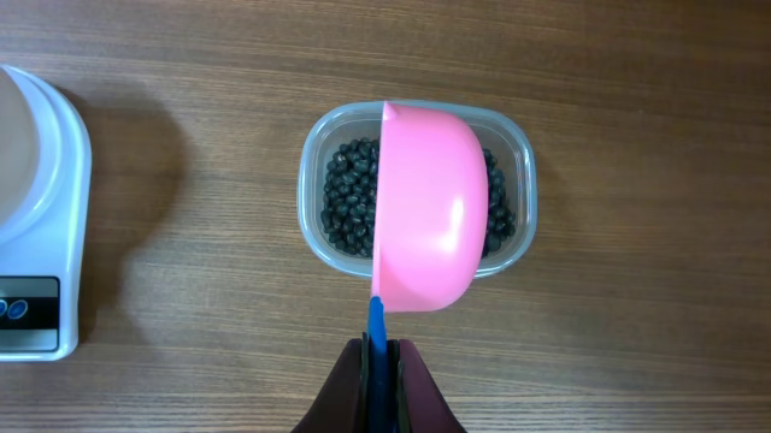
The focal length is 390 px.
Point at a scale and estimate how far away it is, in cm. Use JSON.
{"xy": [43, 218], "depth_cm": 28.3}
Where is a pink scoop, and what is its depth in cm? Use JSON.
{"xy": [431, 178], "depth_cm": 10.5}
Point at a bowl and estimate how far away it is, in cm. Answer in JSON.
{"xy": [349, 122], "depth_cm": 26.9}
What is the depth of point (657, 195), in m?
0.36
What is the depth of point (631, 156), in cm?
36.0
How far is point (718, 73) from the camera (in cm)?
37.8
